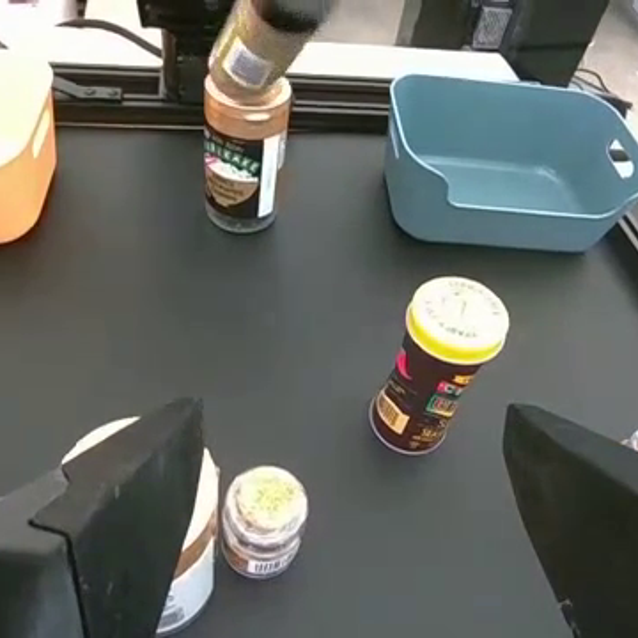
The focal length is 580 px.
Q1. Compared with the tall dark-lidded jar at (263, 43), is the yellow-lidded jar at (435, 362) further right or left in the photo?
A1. right

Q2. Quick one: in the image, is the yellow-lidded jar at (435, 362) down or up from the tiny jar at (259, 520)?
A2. up

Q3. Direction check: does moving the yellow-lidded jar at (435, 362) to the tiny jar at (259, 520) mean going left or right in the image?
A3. left

